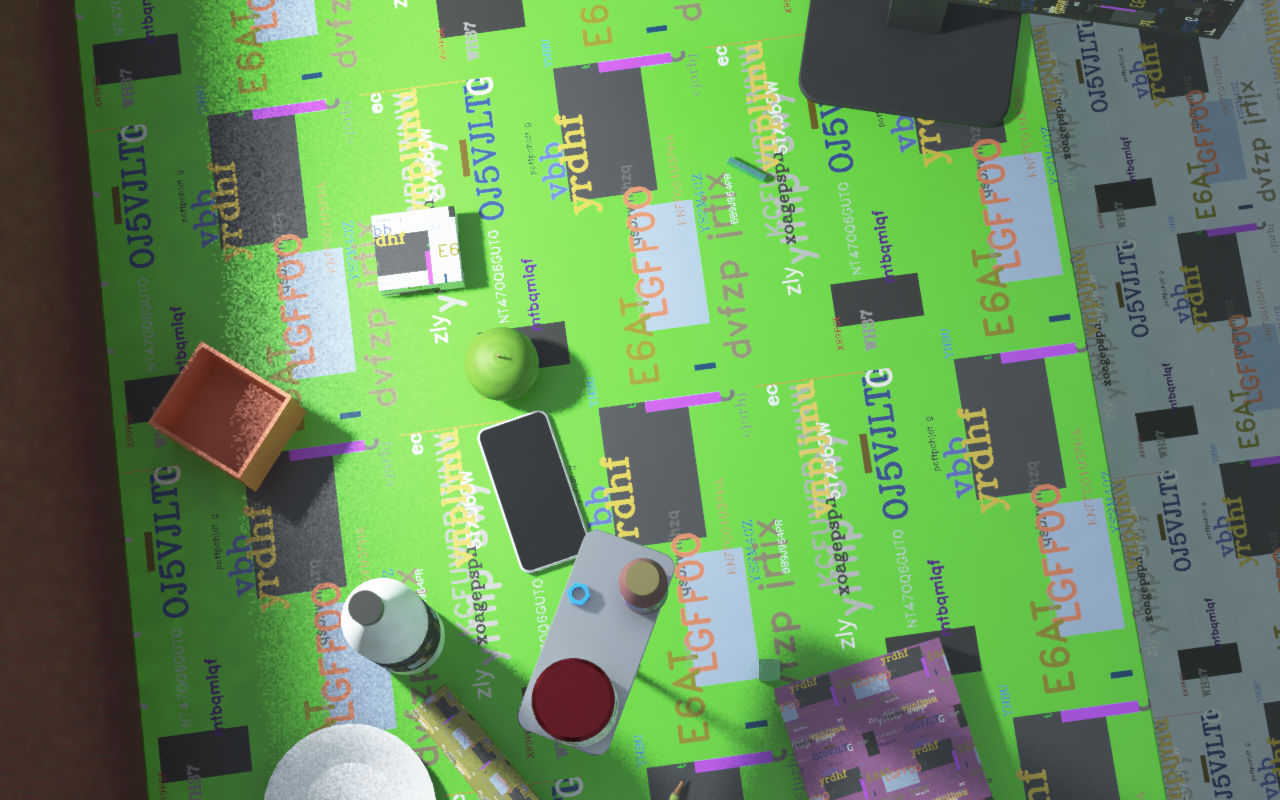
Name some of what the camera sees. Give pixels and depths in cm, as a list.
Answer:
- phone (533, 491): 232.2 cm
- bottle (643, 586): 205.2 cm

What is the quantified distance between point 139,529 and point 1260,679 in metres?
1.64

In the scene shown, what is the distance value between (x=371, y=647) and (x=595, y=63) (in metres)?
0.69

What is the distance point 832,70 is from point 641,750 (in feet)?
2.38

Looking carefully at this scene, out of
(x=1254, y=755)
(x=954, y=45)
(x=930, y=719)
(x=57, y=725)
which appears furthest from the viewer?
(x=1254, y=755)

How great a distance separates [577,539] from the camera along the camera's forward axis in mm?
2312

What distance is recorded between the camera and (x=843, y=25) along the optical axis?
240.4cm

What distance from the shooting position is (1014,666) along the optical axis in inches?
90.01

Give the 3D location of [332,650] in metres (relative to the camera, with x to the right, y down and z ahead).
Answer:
(-0.307, 0.250, 2.305)

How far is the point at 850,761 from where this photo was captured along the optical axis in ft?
7.38

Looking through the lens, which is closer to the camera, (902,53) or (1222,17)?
(1222,17)

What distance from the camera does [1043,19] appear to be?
3.39 metres

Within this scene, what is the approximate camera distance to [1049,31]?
338.4 centimetres

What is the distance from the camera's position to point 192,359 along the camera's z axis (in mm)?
2274

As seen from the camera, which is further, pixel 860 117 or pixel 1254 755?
pixel 1254 755

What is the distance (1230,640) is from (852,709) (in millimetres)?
1136

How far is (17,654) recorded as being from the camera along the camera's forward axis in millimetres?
2000

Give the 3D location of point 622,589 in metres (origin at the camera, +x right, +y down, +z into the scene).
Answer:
(-0.016, 0.171, 2.079)
